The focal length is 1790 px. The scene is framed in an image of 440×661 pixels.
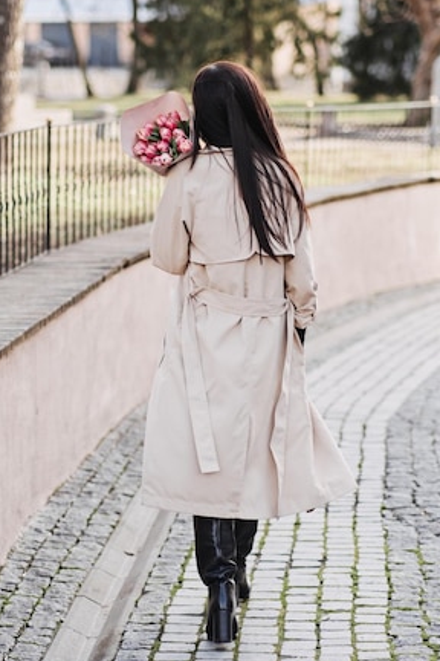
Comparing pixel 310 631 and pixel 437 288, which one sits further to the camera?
pixel 437 288

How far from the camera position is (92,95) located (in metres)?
53.3

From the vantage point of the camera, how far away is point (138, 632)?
614 centimetres

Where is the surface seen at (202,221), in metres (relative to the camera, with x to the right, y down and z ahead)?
(-0.06, -0.35, 5.79)

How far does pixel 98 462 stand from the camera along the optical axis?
8.83 m

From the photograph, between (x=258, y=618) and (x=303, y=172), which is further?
(x=303, y=172)

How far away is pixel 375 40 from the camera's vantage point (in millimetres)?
46241

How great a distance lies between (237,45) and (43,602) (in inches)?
1581

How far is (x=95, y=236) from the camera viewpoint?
37.4 ft

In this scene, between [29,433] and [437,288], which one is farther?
[437,288]

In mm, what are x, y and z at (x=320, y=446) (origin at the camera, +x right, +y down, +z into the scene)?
(339, 391, 6061)

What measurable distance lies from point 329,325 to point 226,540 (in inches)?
340

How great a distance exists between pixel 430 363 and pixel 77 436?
429 cm

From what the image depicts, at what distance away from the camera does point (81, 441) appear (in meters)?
8.76

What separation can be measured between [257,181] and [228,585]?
4.41ft

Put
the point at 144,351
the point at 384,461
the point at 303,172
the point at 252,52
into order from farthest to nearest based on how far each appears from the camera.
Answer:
1. the point at 252,52
2. the point at 303,172
3. the point at 144,351
4. the point at 384,461

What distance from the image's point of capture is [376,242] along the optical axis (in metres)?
17.0

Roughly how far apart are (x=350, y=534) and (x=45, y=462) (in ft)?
4.52

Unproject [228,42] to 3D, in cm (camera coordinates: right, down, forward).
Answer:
(21, -733, 4548)

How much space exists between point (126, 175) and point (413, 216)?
6.16 meters

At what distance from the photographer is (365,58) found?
1836 inches

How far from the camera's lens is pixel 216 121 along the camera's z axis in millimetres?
5715

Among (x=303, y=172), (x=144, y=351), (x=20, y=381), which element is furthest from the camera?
(x=303, y=172)
